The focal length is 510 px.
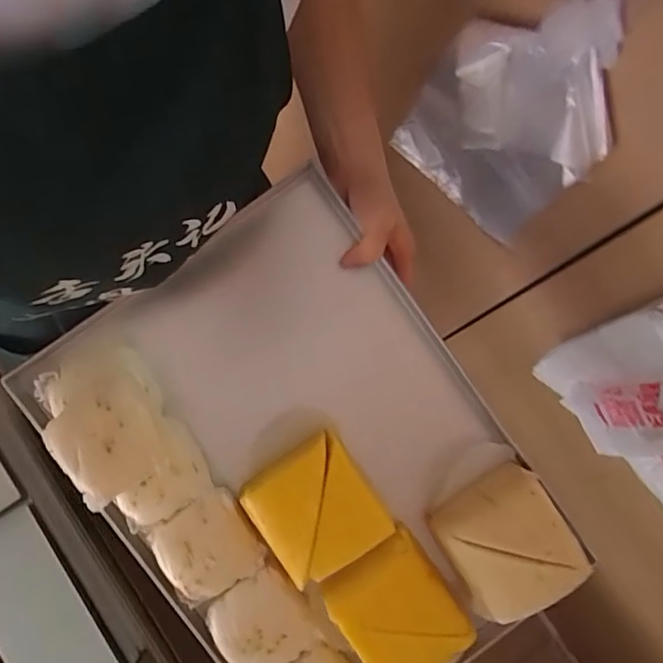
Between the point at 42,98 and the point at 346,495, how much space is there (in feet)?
1.152

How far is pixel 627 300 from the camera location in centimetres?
53.4

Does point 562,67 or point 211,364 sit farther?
point 211,364

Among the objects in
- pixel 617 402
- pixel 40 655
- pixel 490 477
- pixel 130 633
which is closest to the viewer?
pixel 490 477

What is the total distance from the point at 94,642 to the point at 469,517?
0.650 meters

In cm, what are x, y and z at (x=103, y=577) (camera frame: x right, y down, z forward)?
(-37.6, 40.6, 82.0)

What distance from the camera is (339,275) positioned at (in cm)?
57.1

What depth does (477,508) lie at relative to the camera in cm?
46.2

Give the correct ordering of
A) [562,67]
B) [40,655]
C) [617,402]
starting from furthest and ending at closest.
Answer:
1. [40,655]
2. [617,402]
3. [562,67]

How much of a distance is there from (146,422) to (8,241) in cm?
18.4

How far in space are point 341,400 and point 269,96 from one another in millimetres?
340

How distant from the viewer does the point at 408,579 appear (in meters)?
0.439

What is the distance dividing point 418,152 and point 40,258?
0.452 meters

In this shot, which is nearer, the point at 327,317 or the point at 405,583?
the point at 405,583

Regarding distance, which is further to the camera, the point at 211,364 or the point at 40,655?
the point at 40,655

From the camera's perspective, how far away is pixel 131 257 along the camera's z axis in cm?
32.8

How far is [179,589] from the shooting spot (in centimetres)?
43.6

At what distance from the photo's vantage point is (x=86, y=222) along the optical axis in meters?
0.281

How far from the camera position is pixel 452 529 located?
457mm

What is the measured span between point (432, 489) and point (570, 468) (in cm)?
48.9

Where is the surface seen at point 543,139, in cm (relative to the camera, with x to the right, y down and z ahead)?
(18.6, -16.9, 46.4)

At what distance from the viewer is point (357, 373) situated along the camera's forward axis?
1.850ft

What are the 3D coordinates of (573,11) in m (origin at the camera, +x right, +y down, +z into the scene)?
(0.179, -0.238, 0.395)
